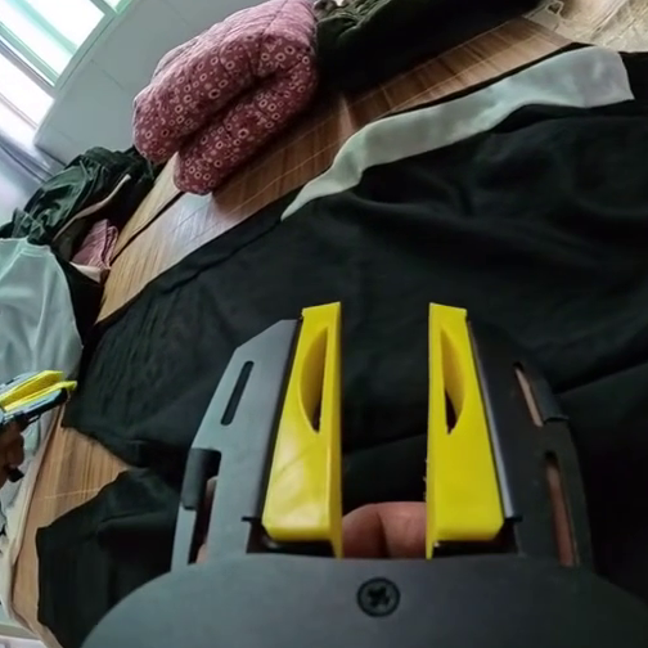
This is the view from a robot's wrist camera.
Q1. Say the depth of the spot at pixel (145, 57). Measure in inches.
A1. 75.0

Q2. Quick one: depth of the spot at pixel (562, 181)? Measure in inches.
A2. 7.2

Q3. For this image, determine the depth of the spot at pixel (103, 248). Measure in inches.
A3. 35.7

